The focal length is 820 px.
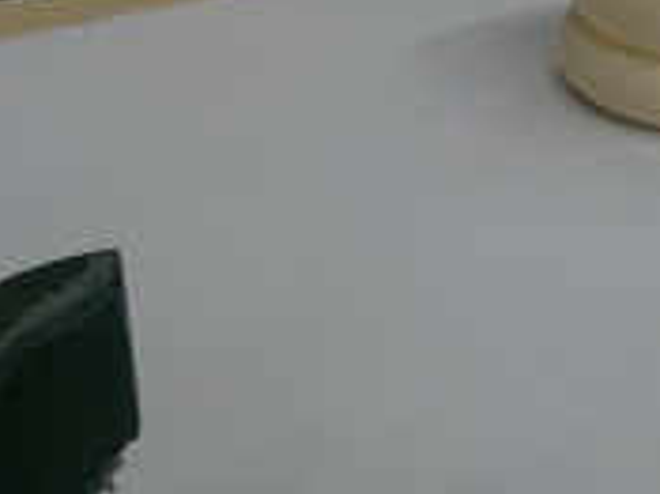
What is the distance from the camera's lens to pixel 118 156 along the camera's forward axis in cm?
32.6

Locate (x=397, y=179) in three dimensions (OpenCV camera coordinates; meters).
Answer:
(0.027, -0.026, 0.313)

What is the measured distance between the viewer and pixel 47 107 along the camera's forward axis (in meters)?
0.354

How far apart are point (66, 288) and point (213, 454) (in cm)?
14.8

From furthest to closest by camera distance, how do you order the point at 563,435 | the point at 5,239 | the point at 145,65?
the point at 145,65
the point at 5,239
the point at 563,435

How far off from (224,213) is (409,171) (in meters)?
0.072

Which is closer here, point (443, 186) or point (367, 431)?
point (367, 431)

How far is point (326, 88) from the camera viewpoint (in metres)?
0.366

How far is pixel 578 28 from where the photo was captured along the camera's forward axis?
34.2 cm

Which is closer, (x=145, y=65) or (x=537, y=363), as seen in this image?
(x=537, y=363)

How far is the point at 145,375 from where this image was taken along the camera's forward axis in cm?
24.1

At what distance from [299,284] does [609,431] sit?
0.106m

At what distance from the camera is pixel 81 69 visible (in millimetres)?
378

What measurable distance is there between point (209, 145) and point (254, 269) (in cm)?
7.8

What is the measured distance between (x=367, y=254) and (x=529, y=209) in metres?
0.065

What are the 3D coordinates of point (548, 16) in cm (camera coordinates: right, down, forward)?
(11.8, -12.4, 42.7)

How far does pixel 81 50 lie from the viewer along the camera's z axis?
0.393 m

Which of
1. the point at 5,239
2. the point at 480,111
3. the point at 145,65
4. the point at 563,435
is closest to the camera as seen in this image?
the point at 563,435

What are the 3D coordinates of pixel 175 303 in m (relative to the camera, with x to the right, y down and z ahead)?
(-0.046, 0.017, 0.263)

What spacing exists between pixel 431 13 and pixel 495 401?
10.34 inches

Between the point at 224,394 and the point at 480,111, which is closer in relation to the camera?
the point at 224,394

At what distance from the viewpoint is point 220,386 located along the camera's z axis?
0.777 ft

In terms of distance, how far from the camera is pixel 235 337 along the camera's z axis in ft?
0.824
